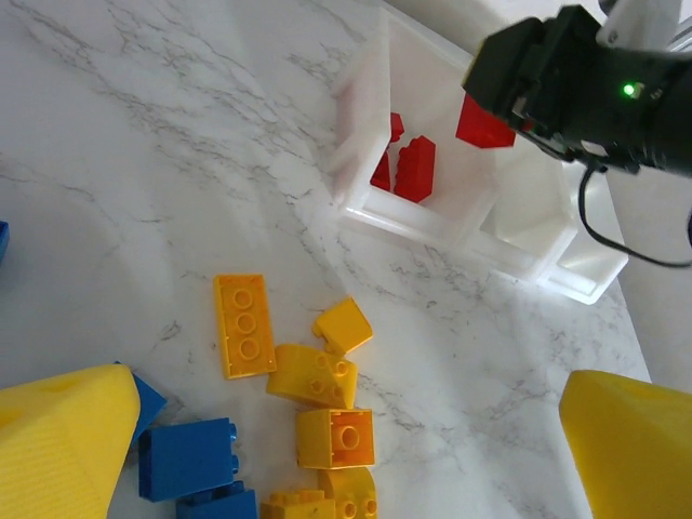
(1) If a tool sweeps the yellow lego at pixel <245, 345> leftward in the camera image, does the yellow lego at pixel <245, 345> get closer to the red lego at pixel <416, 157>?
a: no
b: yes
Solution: a
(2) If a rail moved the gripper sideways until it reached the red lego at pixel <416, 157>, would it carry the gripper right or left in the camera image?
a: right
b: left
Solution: a
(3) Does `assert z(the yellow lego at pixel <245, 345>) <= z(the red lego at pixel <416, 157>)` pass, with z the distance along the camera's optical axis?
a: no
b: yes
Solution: b
